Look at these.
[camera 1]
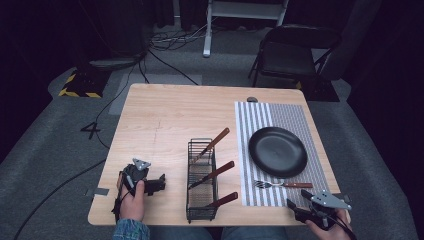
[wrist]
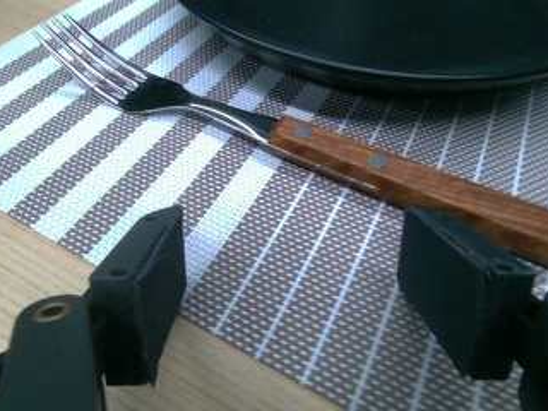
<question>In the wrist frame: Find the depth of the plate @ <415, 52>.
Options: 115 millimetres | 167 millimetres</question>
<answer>167 millimetres</answer>
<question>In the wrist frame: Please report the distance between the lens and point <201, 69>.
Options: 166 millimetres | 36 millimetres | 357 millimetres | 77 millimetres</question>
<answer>166 millimetres</answer>
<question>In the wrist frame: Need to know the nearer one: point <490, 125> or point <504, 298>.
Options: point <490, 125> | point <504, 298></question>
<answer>point <504, 298></answer>
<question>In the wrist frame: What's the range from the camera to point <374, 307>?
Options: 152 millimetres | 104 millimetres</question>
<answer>104 millimetres</answer>
